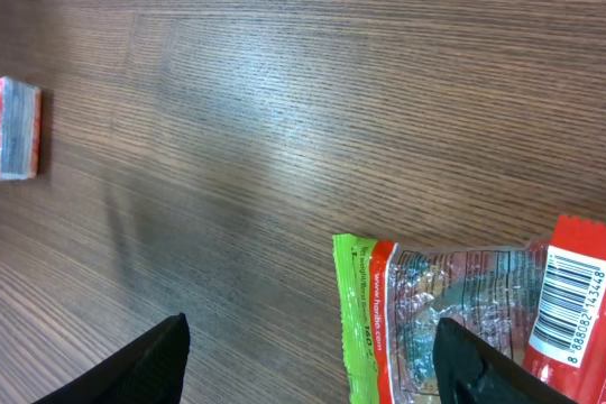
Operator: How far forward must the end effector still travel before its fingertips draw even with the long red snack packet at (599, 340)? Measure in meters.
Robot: Approx. 0.007 meters
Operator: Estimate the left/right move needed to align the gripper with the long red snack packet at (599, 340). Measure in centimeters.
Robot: 8.4 centimeters right
